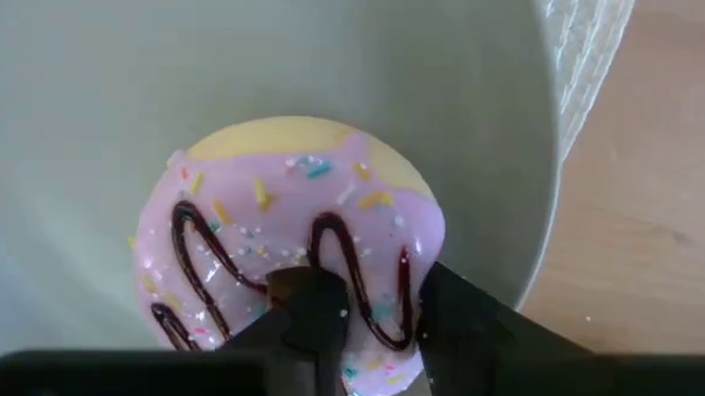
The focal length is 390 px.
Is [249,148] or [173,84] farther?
[173,84]

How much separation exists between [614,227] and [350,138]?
84 mm

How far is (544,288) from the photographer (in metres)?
0.123

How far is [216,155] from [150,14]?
0.048 m

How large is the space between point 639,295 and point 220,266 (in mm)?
124

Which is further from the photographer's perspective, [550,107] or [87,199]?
[87,199]

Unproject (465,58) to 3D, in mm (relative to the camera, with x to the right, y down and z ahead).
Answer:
(27, -33, 92)

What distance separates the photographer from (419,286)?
0.084 metres

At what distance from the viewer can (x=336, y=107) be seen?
0.103 m

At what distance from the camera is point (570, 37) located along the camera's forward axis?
0.092 metres

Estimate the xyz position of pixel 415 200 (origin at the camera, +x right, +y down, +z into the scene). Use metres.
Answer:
(0.013, 0.001, 0.082)

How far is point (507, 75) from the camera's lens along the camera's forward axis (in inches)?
3.61

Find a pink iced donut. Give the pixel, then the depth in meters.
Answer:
(277, 238), 0.084 meters

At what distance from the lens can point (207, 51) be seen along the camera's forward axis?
0.102 m

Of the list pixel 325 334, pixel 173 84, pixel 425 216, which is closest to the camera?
pixel 325 334

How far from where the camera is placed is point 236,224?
84mm

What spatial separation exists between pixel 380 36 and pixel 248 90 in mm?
38

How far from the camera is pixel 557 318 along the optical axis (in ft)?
0.415
